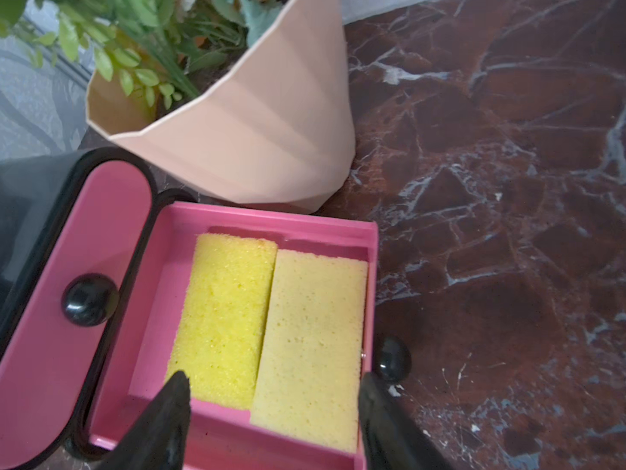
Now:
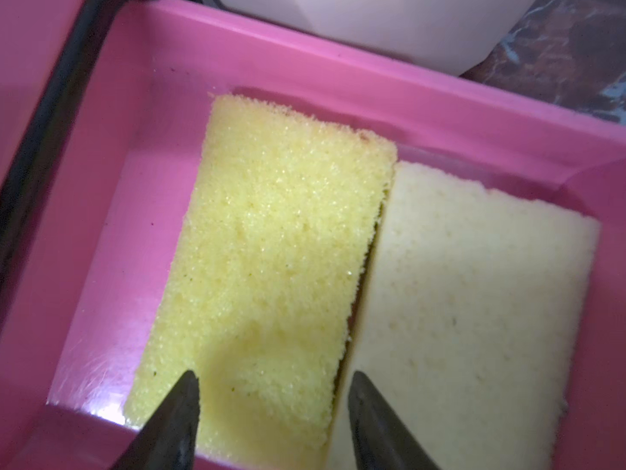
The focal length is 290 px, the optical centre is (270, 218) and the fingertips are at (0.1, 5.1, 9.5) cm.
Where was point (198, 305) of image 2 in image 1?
[194, 328]
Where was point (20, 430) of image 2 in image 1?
[115, 402]
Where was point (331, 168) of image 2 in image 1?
[247, 257]
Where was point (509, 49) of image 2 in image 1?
[356, 178]
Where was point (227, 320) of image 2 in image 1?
[207, 333]
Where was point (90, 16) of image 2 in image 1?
[150, 218]
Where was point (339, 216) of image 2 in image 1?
[252, 278]
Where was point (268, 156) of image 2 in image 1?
[221, 256]
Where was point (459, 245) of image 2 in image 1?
[305, 282]
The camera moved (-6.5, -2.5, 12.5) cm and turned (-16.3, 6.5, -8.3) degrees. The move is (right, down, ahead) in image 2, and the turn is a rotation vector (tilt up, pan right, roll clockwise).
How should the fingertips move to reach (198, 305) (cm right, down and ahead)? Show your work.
In image 1: (194, 328)
Lens distortion: small, but non-square pixels can throw off triangulation
Estimated depth ≈ 10.0 cm
Right of the camera ≈ -2.5 cm
Down from the camera ≈ 2.8 cm
From the fingertips = (right, down, depth) − fingertips = (-2.5, 2.8, 10.0) − (0.1, 5.1, 9.5) = (-2.6, -2.3, 0.5) cm
Is that point where the fingertips would close? no
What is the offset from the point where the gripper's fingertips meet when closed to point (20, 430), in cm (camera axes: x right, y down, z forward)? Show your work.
In image 1: (115, 402)
Lens distortion: small
Without the rotation = (115, 402) rotated by (16.3, -6.5, 8.3) degrees = (73, 286)
Parallax in y = 286 − 430 = -144 px
Pixels from centre = 286 − 218 = 68 px
Depth = (focal length × move down − pixels from centre × move ahead) ÷ parallax = (290 × (-2.5) − 68 × 12.5) ÷ (-144) = (-725 − 850) ÷ (-144) = -1575 ÷ (-144) = 10.9 cm
Right of the camera ≈ -9.4 cm
Down from the camera ≈ 7.4 cm
From the fingertips = (right, down, depth) − fingertips = (-9.4, 7.4, 10.9) − (0.1, 5.1, 9.5) = (-9.5, 2.3, 1.4) cm
Is that point where the fingertips would close? no
